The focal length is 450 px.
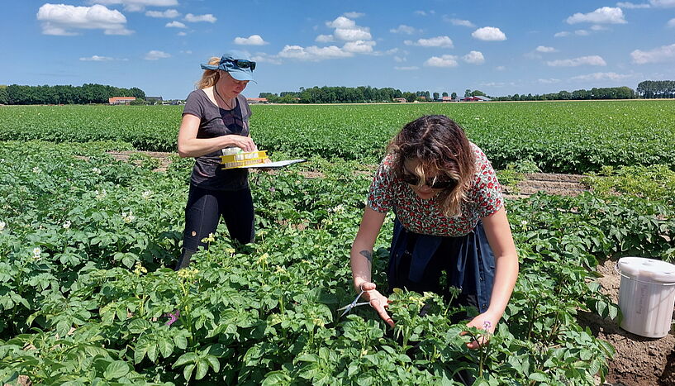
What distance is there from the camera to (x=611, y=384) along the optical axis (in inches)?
110

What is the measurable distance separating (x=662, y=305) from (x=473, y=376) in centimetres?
207

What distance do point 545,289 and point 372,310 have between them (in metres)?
1.00

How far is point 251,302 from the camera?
215 centimetres

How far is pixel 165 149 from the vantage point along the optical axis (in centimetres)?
1636

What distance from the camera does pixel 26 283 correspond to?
2732 millimetres

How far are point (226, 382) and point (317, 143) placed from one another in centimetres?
1167

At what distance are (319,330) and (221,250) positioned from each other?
118cm

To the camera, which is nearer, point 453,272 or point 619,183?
point 453,272

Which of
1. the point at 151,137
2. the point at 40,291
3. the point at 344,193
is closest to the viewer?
the point at 40,291

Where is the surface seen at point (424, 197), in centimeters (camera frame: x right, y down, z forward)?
(39, 2, 200)

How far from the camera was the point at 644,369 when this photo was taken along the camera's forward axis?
2.97m

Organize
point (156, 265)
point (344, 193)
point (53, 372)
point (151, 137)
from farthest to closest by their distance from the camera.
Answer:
point (151, 137) → point (344, 193) → point (156, 265) → point (53, 372)

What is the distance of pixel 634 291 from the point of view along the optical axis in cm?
312

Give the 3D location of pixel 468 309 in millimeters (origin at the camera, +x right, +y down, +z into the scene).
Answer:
(613, 543, 2076)

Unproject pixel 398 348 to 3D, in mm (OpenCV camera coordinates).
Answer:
(256, 650, 1862)

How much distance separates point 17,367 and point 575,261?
321 centimetres

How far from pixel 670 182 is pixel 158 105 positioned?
2382 inches

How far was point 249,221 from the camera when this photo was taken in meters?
3.42

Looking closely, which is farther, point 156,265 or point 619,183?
point 619,183

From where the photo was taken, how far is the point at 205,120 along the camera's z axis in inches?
118

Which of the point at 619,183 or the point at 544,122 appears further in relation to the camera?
the point at 544,122

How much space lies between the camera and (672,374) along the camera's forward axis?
2850 mm
